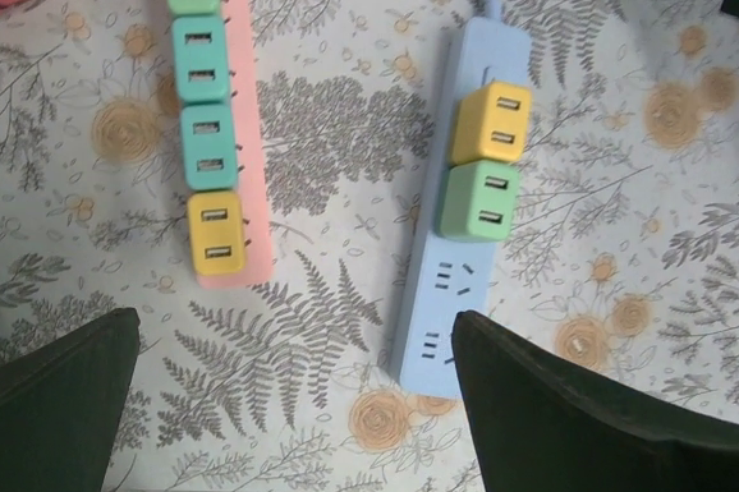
Question: In this photo, which edge of the teal plug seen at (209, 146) faces toward the blue power strip: left or right?
Answer: right

Question: If a cursor moved straight across the picture from right to left, would it pass the teal plug before the blue power strip?
Answer: no

Question: In top-left-origin pixel coordinates, would checking whether the y of the teal plug is below the y of the blue power strip numerically return true?
Answer: yes

